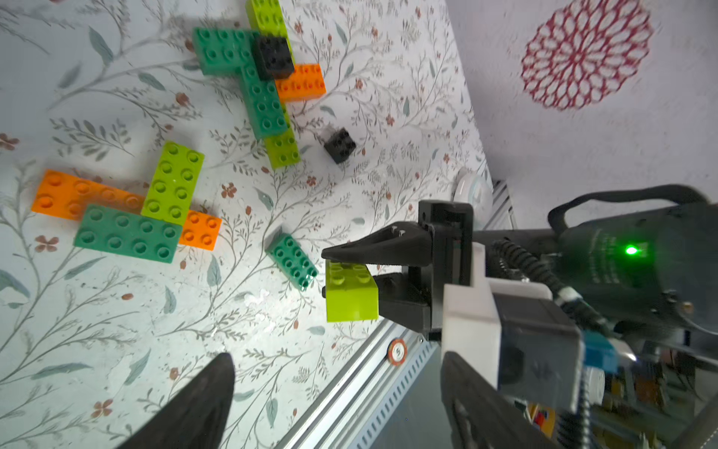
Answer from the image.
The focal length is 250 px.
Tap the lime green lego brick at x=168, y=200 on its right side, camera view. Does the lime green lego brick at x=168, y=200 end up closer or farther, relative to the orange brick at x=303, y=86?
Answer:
farther
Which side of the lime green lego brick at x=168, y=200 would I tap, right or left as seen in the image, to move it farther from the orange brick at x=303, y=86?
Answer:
right
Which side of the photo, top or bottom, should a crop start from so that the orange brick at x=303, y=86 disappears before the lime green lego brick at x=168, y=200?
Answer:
top
